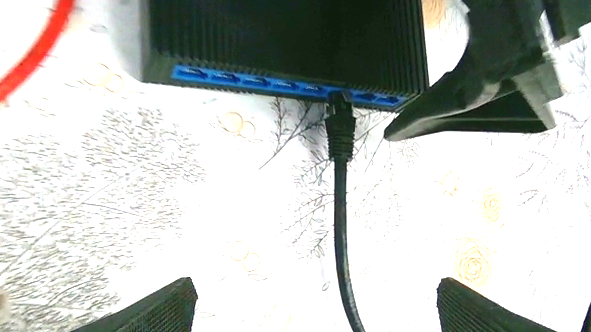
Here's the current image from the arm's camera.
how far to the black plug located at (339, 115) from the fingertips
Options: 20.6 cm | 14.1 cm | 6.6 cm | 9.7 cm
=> 9.7 cm
